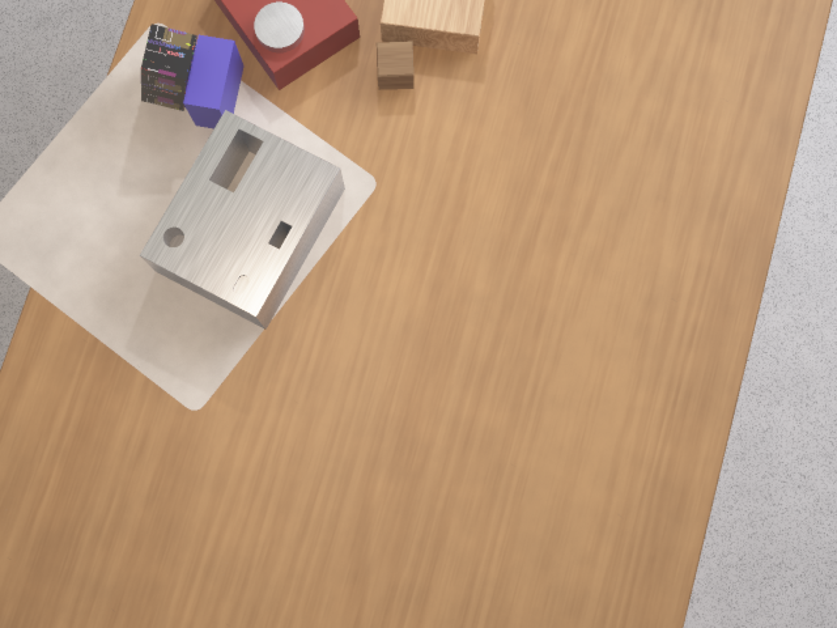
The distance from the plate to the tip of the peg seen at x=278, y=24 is 12 mm.
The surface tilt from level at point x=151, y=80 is 90°.
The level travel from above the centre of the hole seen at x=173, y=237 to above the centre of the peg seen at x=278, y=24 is 229 mm.
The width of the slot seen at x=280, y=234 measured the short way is 12 mm.
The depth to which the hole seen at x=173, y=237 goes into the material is 28 mm.
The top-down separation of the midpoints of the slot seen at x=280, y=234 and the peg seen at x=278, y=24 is 209 mm.
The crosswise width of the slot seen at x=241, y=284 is 11 mm.
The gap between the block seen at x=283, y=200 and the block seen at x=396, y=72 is 105 mm.
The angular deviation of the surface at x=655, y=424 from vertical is 90°.
